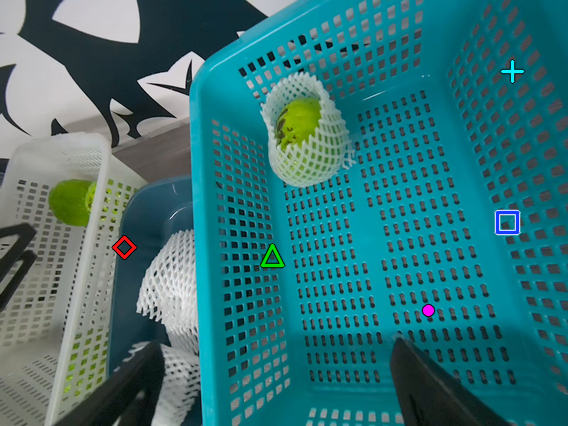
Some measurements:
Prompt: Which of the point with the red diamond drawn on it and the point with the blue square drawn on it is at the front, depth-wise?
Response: The point with the blue square drawn on it

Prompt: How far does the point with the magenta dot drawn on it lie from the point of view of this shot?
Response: 213 mm

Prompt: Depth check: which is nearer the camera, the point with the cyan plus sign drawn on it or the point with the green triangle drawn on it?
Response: The point with the cyan plus sign drawn on it

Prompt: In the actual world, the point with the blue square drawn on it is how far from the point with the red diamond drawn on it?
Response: 384 mm

